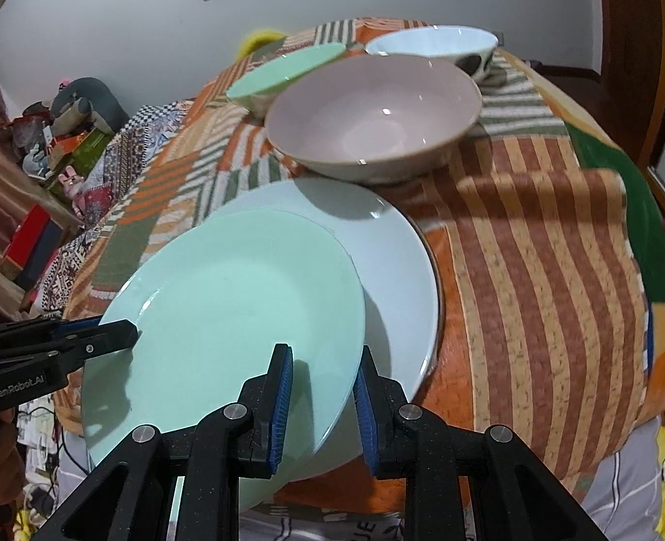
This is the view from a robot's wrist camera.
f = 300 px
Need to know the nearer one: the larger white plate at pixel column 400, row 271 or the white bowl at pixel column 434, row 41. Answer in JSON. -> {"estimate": "larger white plate"}
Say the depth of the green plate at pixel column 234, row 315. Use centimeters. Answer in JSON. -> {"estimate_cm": 14.9}
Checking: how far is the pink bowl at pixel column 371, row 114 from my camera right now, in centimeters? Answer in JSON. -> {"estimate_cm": 23.6}
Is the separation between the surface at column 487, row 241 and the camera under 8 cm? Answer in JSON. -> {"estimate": false}
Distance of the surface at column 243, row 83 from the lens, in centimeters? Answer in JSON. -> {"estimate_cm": 30.6}
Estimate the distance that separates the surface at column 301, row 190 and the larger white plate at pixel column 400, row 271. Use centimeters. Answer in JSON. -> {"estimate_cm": 9.3}
